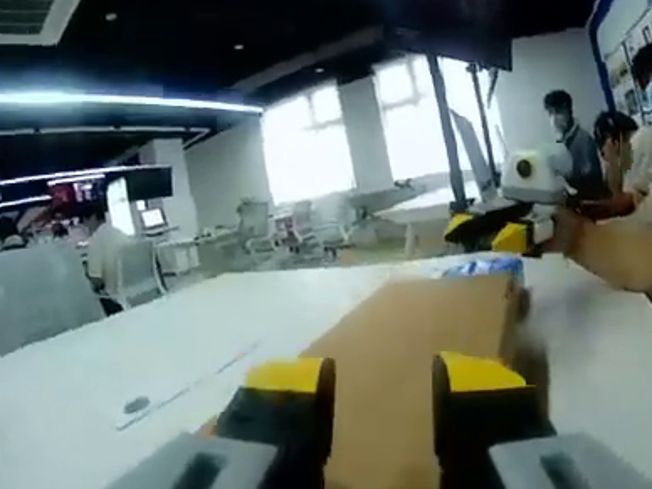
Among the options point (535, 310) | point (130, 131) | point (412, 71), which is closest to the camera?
point (535, 310)

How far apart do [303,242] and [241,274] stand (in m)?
3.048

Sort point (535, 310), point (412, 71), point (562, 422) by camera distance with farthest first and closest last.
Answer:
point (412, 71), point (535, 310), point (562, 422)

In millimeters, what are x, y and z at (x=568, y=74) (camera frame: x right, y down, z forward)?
(2798, -1932, 3046)

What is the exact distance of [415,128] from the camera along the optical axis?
13.845ft

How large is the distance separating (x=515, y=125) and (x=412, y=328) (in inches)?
162.34

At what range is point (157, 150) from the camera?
5286 mm

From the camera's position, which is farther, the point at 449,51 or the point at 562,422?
the point at 449,51

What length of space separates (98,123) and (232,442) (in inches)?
213.64

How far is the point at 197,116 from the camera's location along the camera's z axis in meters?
5.195

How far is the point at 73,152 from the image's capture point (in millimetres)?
4628

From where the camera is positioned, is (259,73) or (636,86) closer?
(636,86)

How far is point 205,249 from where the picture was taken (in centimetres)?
381.2

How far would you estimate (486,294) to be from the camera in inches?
12.27

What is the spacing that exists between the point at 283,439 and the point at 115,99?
14.106ft

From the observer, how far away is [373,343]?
0.932 feet

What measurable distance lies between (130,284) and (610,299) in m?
2.693

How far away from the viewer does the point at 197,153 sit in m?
5.866

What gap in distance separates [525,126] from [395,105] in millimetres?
1701

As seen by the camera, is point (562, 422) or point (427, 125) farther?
point (427, 125)

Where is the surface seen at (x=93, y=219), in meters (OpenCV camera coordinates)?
(-2.119, -0.150, 2.688)

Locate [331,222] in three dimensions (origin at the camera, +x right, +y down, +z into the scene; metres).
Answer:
(0.072, -0.265, 4.316)

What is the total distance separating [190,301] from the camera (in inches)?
35.96
